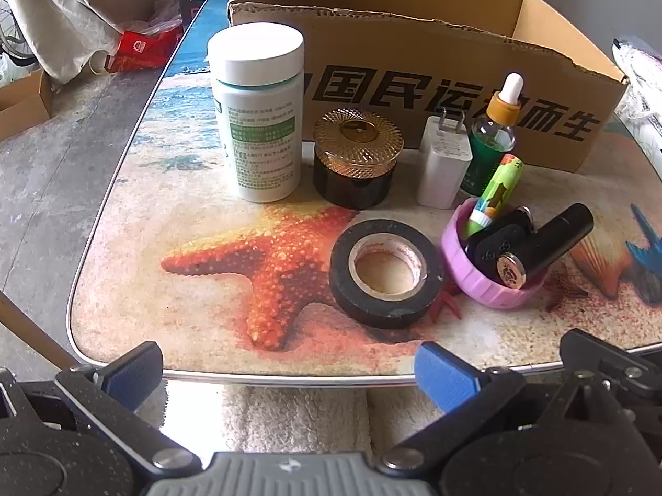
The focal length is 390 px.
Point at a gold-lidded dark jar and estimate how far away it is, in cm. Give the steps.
Position in the image: (356, 156)
Edges: (314, 146), (394, 171)
Size in pixels = sqrt((394 - 314)**2 + (171 - 146)**2) = 84 px
Real size ~ 5.4 cm
Depth = focal length * real size / size in pixels = 390 * 5.4 / 84 = 25.1 cm
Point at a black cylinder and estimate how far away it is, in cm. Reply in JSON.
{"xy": [546, 240], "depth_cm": 19.7}
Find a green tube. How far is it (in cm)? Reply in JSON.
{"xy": [498, 187], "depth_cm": 22.0}
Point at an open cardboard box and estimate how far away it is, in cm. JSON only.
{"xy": [417, 54], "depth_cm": 22.3}
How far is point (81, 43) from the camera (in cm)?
112.6
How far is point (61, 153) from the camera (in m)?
1.01
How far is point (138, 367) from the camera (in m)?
0.11
